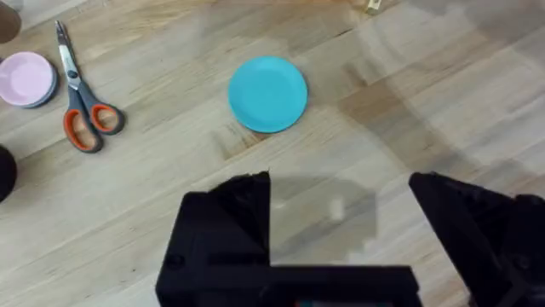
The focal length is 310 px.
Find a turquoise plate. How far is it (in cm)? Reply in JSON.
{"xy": [268, 94], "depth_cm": 45.5}
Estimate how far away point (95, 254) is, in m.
0.42
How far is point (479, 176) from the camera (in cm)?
44.5
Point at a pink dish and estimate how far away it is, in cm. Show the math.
Location: (25, 78)
Opposite edges: (28, 51), (28, 107)
Size in the image = 107 − 51 = 56 px
Physical size ≈ 8.3 cm
Distance = focal length × physical size ÷ size in the image = 310 × 8.3 ÷ 56 = 45.9 cm
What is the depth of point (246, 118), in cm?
44.7
